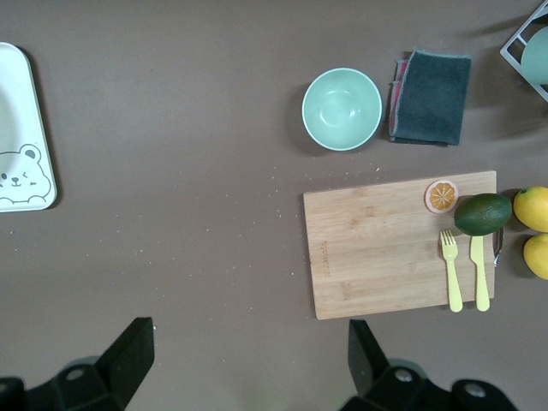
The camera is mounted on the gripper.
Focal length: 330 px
Operator: Could you tell me how far to the left or right the blue bowl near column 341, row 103 is from the fingers?
Robot: right 118mm
Operator: How far is the blue bowl displaced vertically from the end effector's aim, in the end effector frame?
Robot: up 181mm
Operator: In gripper-forward terms, how far away is the blue bowl from the tips?
Robot: approximately 386mm
